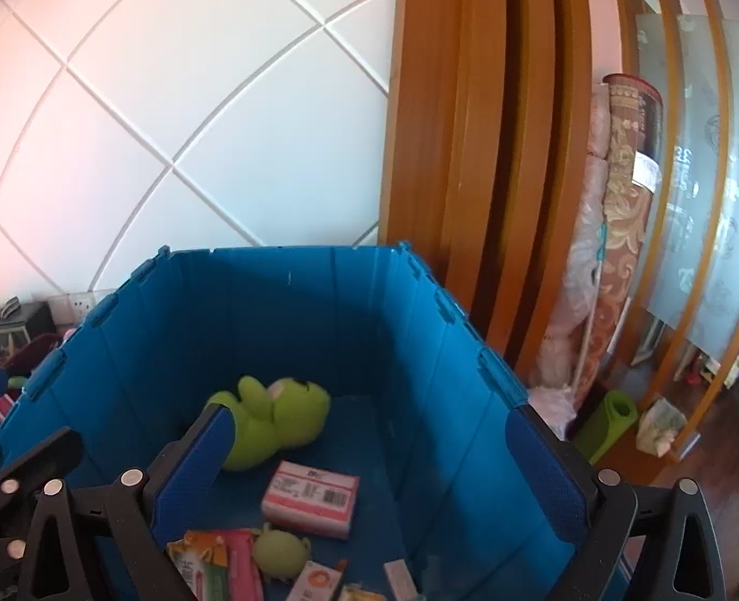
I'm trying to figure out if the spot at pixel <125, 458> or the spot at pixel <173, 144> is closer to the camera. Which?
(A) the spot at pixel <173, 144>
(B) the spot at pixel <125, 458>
B
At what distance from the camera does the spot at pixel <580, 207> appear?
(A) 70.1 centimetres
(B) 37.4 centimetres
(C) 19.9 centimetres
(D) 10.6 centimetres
A
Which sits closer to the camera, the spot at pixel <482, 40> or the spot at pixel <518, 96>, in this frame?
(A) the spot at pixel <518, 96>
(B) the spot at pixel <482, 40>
B
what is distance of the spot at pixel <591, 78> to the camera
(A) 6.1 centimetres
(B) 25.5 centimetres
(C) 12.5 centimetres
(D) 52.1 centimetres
D
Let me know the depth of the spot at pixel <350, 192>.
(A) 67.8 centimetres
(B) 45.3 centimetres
A
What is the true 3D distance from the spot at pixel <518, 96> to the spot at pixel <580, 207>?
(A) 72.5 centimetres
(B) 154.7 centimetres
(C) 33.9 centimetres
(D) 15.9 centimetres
C
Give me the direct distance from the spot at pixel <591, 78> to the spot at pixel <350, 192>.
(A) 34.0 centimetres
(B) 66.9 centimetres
B
